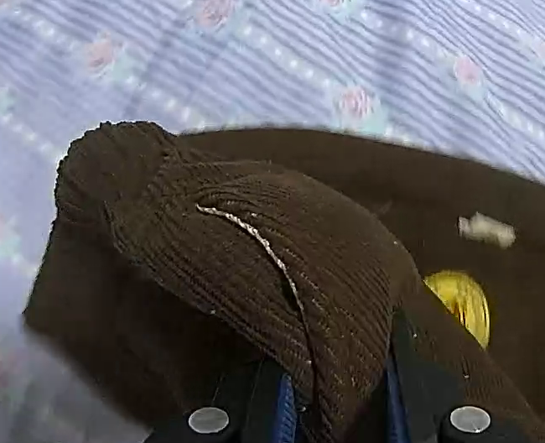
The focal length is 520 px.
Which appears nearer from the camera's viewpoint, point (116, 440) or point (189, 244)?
point (189, 244)

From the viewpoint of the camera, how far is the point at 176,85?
0.248 m

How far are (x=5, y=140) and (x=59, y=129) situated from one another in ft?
0.101

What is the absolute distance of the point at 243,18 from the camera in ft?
0.832

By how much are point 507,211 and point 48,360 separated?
22.7cm

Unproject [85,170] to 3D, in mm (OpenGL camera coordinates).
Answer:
(-53, 14, -140)

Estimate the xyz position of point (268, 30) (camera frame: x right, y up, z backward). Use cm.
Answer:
(-0.3, 9.8, -25.5)

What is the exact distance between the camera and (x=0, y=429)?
8.36 inches

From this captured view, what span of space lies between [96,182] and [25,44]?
0.534 feet

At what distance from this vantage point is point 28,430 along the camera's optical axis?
0.214m

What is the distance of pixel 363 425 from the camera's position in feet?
0.303

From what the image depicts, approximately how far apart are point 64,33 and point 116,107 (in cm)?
5.6

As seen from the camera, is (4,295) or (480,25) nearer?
(4,295)

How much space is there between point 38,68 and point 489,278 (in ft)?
0.819

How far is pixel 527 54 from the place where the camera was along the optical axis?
10.66 inches

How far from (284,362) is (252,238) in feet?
0.080

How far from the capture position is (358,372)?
92 millimetres

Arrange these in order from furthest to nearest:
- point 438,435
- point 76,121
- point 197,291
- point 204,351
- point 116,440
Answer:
point 76,121 > point 116,440 > point 204,351 > point 197,291 > point 438,435

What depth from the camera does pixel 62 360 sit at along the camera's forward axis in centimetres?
21.6

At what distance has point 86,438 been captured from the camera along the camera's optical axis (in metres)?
0.216

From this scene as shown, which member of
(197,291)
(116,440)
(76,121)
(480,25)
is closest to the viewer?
(197,291)

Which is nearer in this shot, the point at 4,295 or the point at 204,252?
the point at 204,252

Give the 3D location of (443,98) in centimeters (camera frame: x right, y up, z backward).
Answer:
(9.0, 6.5, -25.9)
